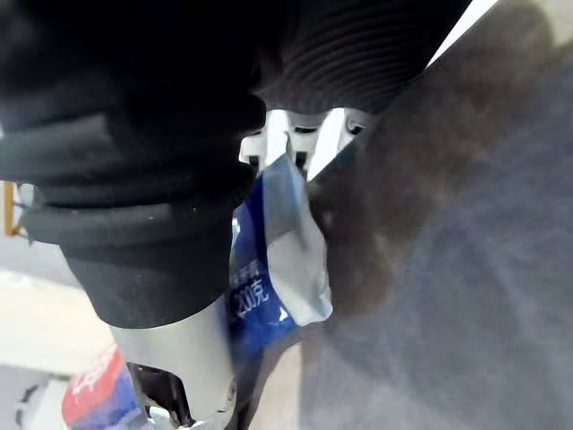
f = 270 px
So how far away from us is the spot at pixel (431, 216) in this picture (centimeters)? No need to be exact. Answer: approx. 6 cm
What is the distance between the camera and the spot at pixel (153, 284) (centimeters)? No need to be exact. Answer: approx. 6 cm
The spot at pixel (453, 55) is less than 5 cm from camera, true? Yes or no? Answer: no
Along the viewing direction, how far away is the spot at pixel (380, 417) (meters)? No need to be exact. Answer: approx. 0.06 m
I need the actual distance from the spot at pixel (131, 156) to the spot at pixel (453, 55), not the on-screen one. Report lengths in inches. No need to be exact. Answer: approx. 3 in
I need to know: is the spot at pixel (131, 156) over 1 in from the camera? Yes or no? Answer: yes
